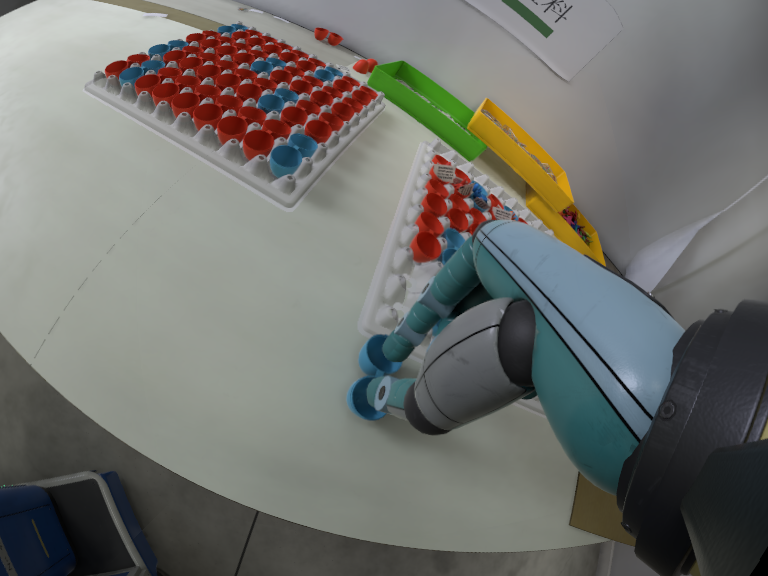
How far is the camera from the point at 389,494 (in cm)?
19.4

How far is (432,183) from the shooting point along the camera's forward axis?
37.6cm

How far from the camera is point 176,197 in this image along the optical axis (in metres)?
0.215

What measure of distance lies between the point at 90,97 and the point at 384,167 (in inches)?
15.11

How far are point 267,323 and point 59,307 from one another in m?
0.159

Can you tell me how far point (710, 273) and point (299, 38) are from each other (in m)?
1.362

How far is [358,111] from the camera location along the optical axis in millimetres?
374

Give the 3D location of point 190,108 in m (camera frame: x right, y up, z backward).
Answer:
(-0.189, 0.175, -0.232)

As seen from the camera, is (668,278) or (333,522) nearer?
(333,522)

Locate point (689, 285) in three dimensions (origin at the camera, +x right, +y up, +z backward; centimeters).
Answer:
(105.2, 0.9, -72.1)

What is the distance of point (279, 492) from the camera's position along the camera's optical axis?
16.1 centimetres

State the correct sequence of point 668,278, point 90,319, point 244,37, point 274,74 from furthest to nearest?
point 668,278, point 244,37, point 274,74, point 90,319

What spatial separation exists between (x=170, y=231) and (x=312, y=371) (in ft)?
0.505

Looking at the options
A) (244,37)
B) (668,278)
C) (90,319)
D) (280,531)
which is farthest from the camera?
(668,278)

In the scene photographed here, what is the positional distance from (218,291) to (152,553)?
83.7 cm

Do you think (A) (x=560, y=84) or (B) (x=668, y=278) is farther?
(B) (x=668, y=278)

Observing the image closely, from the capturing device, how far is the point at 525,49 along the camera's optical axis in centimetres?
46.2

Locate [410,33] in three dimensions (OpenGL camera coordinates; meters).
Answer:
(0.055, 0.525, -0.500)

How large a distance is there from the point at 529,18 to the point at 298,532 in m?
1.373

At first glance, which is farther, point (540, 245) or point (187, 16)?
point (187, 16)

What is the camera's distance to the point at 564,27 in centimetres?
39.5

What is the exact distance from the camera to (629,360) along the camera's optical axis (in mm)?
49

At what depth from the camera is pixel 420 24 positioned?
0.480 meters
